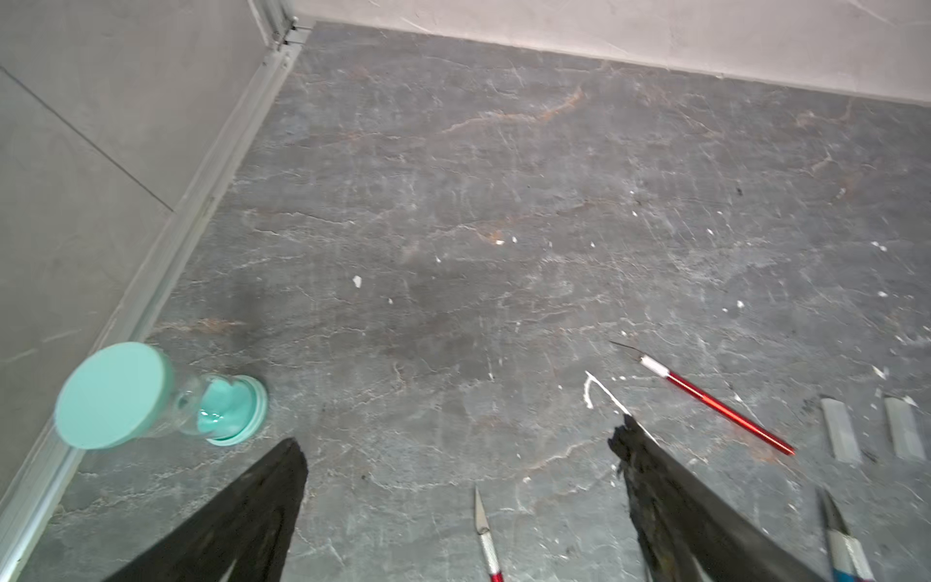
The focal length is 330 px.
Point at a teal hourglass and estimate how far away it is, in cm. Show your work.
Position in the image: (161, 398)
Endpoints: (159, 350), (161, 435)
Size in the image = sqrt((161 - 159)^2 + (435 - 350)^2) = 85 px
True size ≈ 4.0 cm
Distance = focal length * true size / size in the image = 330 * 4.0 / 85 = 15.5 cm
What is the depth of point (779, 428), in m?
0.241
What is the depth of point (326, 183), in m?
0.322
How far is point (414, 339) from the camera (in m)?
0.261
